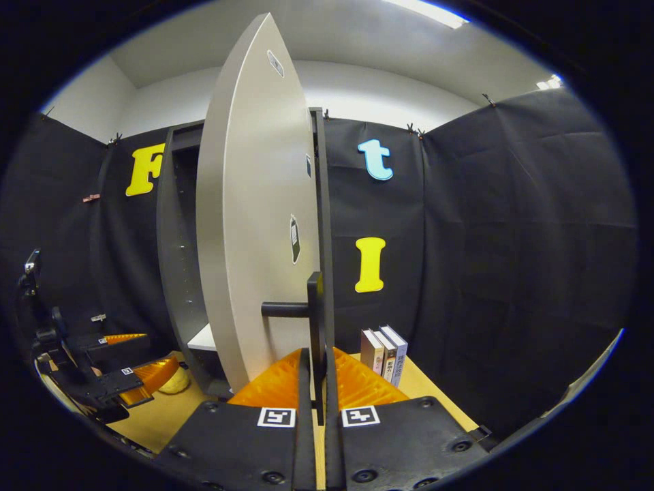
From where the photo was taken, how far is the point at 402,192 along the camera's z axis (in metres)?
1.045

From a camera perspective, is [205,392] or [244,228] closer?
[244,228]

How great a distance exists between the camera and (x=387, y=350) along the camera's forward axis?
52.6 cm

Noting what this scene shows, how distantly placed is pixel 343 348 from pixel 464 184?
108.7 centimetres

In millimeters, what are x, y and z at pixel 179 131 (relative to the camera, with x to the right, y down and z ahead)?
(-363, -331, 381)

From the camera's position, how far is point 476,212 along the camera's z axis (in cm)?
79.4

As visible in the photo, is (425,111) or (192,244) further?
(425,111)

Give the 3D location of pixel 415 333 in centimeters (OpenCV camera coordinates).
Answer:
(49.9, 54.8, 105.5)

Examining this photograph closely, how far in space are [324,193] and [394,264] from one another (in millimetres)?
738

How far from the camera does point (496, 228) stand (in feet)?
2.279

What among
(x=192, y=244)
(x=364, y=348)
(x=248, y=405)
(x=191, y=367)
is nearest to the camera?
(x=248, y=405)

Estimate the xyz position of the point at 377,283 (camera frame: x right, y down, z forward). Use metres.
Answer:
(0.245, 0.207, 1.024)

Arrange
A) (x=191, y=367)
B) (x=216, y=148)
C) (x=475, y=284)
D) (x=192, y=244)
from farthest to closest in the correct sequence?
(x=475, y=284) → (x=192, y=244) → (x=191, y=367) → (x=216, y=148)

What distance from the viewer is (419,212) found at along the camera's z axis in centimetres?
106.0

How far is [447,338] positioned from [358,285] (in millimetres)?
562

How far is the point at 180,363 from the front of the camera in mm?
605

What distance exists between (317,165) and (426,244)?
0.847 metres

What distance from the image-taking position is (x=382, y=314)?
40.58 inches

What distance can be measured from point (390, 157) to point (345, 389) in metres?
1.185

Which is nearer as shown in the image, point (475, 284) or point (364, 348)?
point (364, 348)

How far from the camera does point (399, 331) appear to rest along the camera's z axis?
3.433ft

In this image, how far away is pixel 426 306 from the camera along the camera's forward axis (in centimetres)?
102.4

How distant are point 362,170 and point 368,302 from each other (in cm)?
72.9
